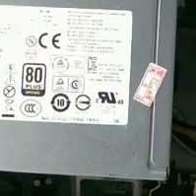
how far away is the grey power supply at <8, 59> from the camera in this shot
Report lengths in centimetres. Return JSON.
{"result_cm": 14.8}
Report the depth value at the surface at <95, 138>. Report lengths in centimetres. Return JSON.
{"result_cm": 14.3}
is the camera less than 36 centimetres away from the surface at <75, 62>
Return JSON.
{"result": true}
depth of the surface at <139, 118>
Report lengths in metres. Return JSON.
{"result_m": 0.143}
